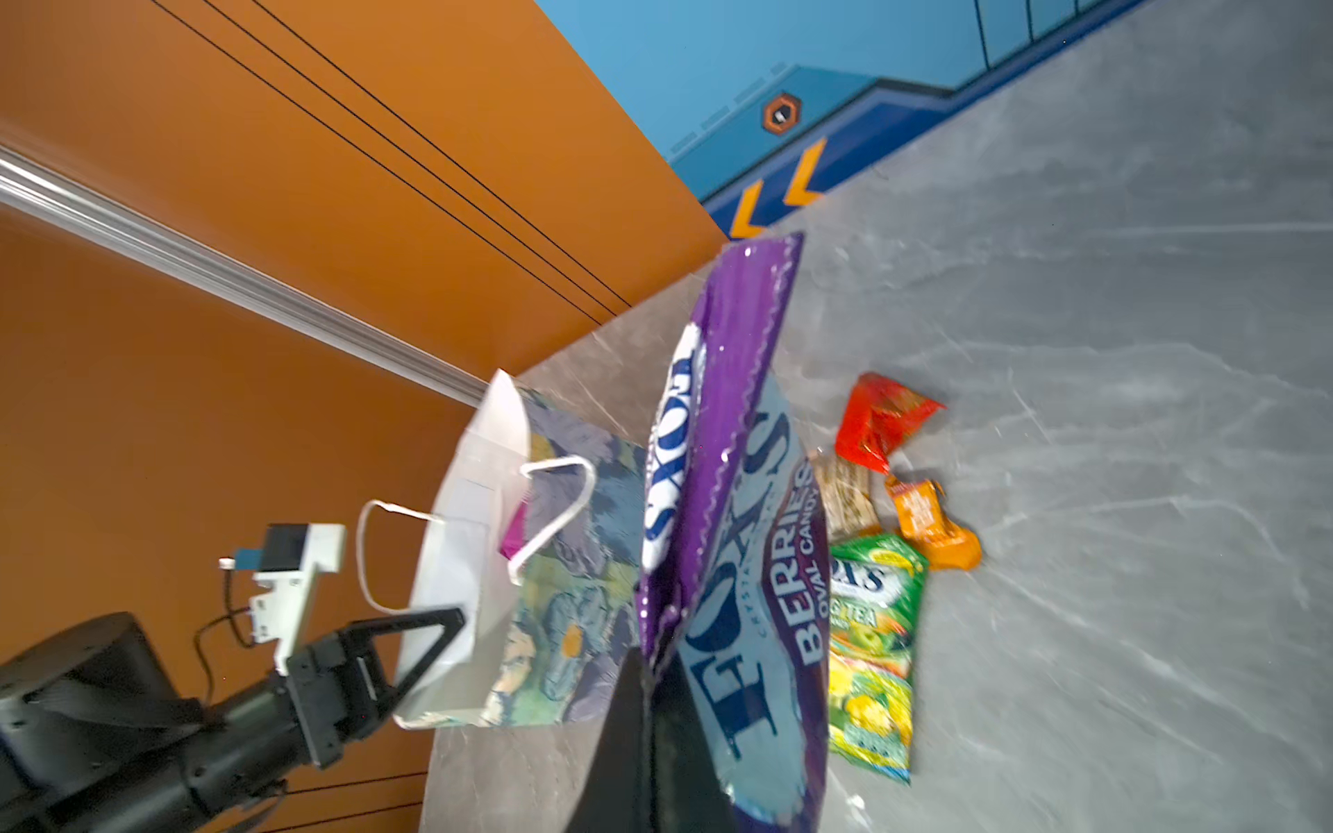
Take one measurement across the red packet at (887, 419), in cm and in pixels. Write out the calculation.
Real span ≈ 7.7 cm
Edges: (864, 466), (904, 386)
Apparent span = sqrt((904 - 864)^2 + (466 - 386)^2) = 89 px
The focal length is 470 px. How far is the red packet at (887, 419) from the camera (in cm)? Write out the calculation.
Distance = focal length * real span / apparent span = 470 * 7.7 / 89 = 40.7 cm
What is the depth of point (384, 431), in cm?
84.4
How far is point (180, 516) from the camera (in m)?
0.613
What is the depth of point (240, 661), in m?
0.615
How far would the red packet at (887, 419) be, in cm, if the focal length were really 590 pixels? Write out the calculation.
Distance = focal length * real span / apparent span = 590 * 7.7 / 89 = 51.0 cm
